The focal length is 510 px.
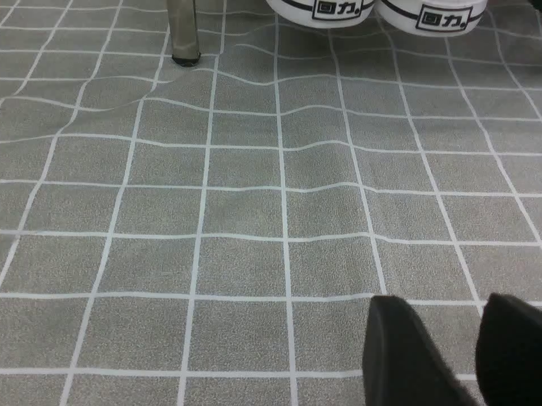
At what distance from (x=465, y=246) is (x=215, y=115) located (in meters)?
0.19

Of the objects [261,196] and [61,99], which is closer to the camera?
[261,196]

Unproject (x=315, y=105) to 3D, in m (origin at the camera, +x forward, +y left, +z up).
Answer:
(0.380, -0.033, 0.072)

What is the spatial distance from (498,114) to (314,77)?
0.14 meters

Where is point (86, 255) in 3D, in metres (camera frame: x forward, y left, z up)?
(0.272, 0.100, -0.028)

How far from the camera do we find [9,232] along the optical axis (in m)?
0.28

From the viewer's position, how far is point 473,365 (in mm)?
117

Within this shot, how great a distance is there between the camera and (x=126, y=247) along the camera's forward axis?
27.7cm

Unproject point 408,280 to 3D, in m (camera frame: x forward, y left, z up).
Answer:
(0.273, -0.073, -0.041)

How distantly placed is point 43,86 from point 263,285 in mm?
243

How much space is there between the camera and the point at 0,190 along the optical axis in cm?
30.2

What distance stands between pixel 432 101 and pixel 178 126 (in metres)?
0.19

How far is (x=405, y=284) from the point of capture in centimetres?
27.1

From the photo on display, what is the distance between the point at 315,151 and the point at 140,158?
115mm

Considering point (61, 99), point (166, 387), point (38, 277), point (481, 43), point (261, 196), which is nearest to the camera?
point (166, 387)

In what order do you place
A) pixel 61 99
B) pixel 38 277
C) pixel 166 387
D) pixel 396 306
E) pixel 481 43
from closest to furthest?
pixel 396 306, pixel 166 387, pixel 38 277, pixel 61 99, pixel 481 43

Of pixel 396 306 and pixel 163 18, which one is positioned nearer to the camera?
pixel 396 306

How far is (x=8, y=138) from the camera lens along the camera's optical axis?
336 millimetres

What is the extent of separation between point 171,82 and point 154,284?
19.0cm

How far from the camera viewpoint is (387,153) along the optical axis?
0.35 metres

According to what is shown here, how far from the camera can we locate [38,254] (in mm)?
271

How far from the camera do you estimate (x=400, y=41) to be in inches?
17.99
